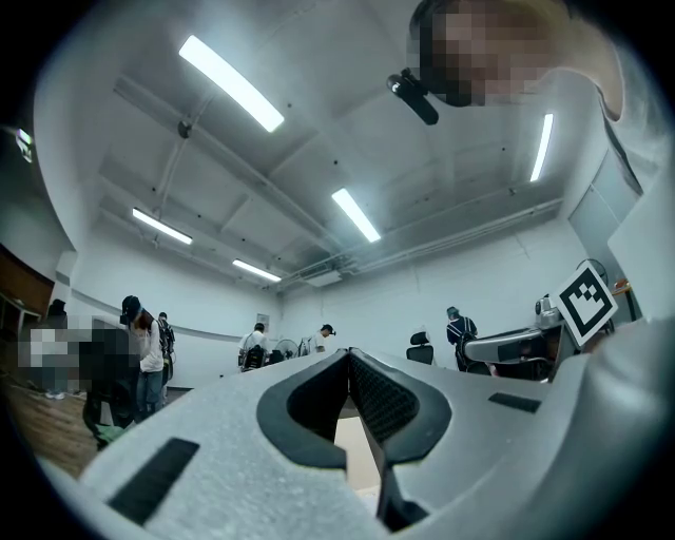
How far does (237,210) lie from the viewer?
2546mm

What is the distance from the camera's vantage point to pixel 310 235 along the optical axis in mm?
3249

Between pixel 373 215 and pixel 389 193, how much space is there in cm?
60.4

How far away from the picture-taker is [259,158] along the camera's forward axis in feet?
6.56

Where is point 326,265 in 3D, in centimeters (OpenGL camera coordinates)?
(-36.7, 11.4, -381.6)

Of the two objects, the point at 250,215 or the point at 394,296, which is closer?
the point at 250,215

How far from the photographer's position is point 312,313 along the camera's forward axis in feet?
14.47

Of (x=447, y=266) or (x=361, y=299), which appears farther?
(x=361, y=299)

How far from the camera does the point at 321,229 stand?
3.23 m

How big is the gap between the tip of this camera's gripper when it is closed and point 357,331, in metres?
3.77

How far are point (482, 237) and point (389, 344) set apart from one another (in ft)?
10.13

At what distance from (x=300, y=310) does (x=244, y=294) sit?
173.1cm

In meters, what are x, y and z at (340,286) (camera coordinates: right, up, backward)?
(-0.041, -0.445, -4.282)

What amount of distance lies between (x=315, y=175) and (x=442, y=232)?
303.9cm

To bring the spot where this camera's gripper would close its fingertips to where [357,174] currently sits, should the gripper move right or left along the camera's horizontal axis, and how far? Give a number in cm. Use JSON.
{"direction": "right", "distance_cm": 25.5}

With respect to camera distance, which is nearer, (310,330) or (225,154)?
(225,154)

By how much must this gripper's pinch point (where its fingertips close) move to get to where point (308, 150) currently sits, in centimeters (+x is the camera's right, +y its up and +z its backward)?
(-50.6, 185.3, -192.8)

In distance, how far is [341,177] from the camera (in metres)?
2.51

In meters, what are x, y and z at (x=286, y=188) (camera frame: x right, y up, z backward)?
(-0.975, 1.444, -2.548)

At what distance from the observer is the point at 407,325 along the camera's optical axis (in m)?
3.09

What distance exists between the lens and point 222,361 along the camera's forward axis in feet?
10.30

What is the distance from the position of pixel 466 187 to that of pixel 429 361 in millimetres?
3495

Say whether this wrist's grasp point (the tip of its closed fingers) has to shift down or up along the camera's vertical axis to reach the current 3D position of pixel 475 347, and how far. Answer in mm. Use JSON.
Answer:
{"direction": "down", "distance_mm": 58}

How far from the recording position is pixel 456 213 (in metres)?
3.17

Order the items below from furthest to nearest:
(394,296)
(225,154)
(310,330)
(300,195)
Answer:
(310,330) → (394,296) → (300,195) → (225,154)

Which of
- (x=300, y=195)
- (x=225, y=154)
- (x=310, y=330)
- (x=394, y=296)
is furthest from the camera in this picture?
(x=310, y=330)

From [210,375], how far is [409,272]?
17.630 ft
